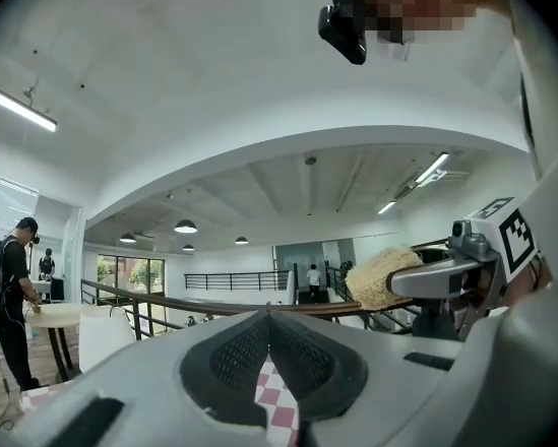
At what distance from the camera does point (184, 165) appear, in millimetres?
1232mm.
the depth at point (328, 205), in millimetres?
6298mm.
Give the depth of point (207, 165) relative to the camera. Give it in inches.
49.3in.
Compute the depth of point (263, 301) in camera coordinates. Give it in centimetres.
629.8cm.
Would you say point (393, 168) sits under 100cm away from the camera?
No.
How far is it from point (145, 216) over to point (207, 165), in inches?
222.1in.
